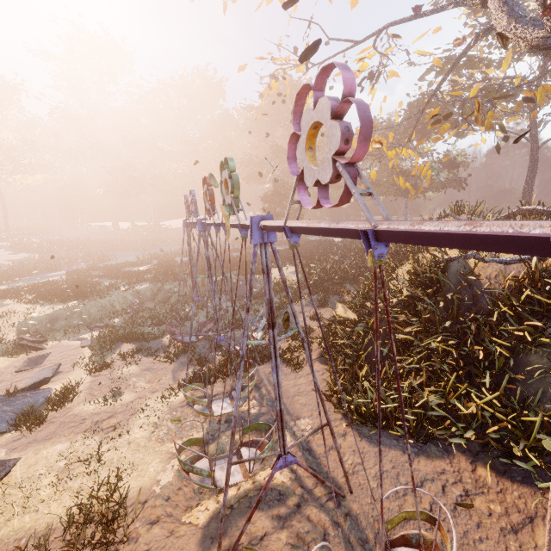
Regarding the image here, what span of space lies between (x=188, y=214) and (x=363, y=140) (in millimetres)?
12053

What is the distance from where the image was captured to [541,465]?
19.1 feet

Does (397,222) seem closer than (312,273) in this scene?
Yes

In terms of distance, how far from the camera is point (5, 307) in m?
20.9

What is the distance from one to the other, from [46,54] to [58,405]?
68518 mm

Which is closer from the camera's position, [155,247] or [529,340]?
[529,340]

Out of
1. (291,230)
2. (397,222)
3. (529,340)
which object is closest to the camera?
(397,222)

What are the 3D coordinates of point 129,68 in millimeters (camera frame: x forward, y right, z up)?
(55906, -29613, 42017)

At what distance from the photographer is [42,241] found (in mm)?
47750

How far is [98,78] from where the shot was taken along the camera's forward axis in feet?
190

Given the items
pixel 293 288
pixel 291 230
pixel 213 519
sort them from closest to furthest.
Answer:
pixel 291 230 → pixel 213 519 → pixel 293 288

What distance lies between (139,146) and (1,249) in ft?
97.9

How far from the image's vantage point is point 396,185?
3825cm

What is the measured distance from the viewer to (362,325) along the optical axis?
10.7m

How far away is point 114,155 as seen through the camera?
5347 cm

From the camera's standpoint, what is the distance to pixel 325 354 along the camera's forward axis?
11.4 metres

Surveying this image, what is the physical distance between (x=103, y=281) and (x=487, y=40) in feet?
150

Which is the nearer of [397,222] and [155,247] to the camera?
[397,222]

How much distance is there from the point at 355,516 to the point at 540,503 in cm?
367

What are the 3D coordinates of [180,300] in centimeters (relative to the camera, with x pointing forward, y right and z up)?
(2128, -735, -196)

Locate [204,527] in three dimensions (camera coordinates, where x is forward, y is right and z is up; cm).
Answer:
(600, -155, -549)

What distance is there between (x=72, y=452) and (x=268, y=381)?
632 cm

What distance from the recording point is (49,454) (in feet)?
26.2
